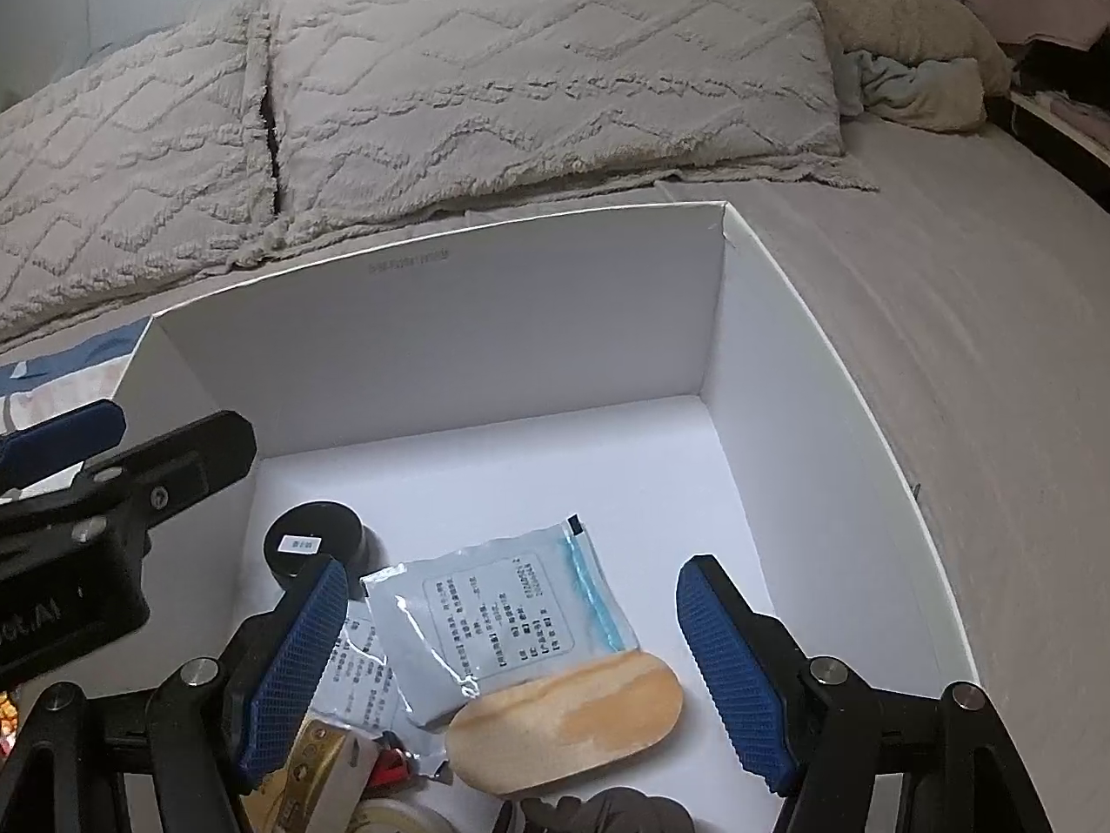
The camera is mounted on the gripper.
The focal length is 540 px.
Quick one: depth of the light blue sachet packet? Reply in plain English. The depth is 19.6 cm.
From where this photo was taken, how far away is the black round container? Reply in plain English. Close to 22.9 cm.
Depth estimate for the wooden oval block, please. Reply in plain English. Roughly 16.0 cm from the viewpoint.
